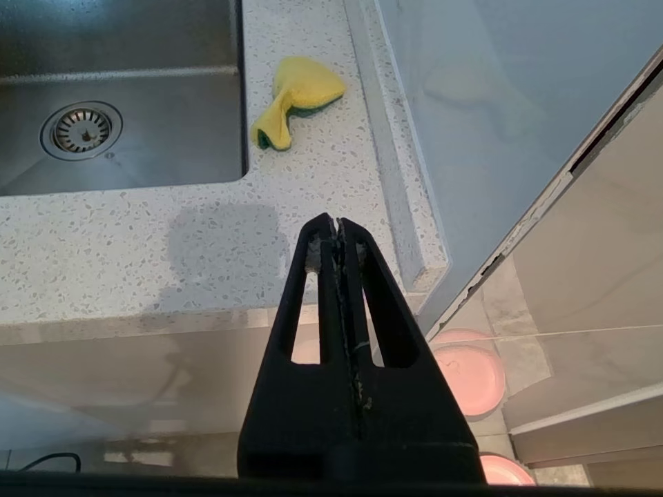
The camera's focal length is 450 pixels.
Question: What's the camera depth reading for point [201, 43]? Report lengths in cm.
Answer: 65 cm

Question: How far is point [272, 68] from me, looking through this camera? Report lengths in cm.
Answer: 40 cm

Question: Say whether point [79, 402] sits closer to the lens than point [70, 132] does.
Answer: yes

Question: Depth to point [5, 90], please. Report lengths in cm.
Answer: 63 cm

